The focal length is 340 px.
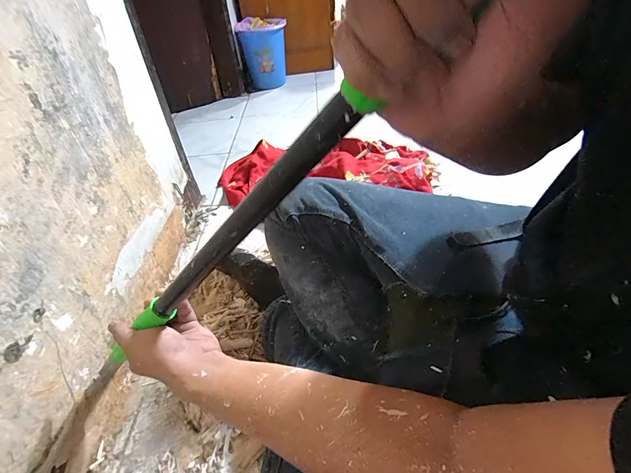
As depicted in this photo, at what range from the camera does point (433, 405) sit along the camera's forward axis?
0.268 m

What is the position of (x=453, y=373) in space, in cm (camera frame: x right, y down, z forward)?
(13.2, 13.2, 33.2)

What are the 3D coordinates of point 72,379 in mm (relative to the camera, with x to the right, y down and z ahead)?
(-323, 190, 438)

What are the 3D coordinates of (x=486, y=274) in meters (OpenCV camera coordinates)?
(0.201, 0.045, 0.412)

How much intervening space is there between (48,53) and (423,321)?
578 mm

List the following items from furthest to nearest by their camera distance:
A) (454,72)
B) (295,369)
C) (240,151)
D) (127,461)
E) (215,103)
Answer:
(215,103)
(240,151)
(127,461)
(295,369)
(454,72)

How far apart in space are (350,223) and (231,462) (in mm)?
357

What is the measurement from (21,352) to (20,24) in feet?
1.275

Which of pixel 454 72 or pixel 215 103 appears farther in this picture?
pixel 215 103

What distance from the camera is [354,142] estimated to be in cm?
102.4

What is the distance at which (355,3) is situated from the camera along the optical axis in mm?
151

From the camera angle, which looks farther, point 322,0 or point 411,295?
point 322,0

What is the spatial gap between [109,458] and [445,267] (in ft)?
1.735

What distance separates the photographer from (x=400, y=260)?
1.427ft

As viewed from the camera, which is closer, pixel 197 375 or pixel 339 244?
pixel 197 375

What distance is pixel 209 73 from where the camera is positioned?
1.523 metres

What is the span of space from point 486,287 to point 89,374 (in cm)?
53.5

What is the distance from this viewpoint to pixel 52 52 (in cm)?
45.4

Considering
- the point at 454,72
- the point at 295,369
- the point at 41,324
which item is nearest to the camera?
the point at 454,72

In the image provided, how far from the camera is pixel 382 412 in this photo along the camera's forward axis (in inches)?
10.30

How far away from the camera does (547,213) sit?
1.323ft

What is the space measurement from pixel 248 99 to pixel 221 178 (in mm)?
744

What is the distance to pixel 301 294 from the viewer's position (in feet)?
1.615
